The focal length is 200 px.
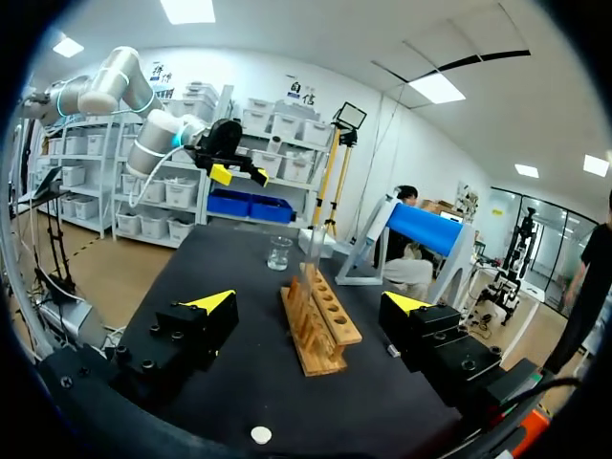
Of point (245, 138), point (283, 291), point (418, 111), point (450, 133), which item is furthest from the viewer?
point (450, 133)

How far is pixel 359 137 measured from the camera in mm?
2584

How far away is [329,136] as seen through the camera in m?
1.940

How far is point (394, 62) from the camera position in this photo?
162.3 cm

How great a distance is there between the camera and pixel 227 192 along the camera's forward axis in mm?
2230

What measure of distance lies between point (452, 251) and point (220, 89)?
8.947 ft

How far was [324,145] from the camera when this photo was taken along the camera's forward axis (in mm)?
1966

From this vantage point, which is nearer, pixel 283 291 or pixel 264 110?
pixel 283 291

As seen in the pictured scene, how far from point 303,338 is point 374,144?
2881 mm

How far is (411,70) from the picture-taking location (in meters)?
1.644

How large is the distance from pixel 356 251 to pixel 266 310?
0.960 feet

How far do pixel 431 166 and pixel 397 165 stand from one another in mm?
880

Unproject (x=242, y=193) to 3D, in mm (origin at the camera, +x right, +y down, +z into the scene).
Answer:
(-814, -357, 2320)

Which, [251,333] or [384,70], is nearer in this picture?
[251,333]

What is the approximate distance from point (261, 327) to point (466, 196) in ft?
16.227

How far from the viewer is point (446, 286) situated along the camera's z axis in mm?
281

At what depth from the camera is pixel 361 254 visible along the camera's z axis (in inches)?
19.64

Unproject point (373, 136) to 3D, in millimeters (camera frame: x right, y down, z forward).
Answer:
(918, -1262, 2636)

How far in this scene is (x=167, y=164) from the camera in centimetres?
156.6

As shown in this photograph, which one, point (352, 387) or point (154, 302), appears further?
point (154, 302)

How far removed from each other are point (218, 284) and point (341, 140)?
222.8 cm

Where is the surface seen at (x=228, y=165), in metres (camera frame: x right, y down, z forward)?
(-0.177, -0.124, 0.398)

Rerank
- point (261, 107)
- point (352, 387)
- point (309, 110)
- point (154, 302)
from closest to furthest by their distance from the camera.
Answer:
point (352, 387) → point (154, 302) → point (261, 107) → point (309, 110)
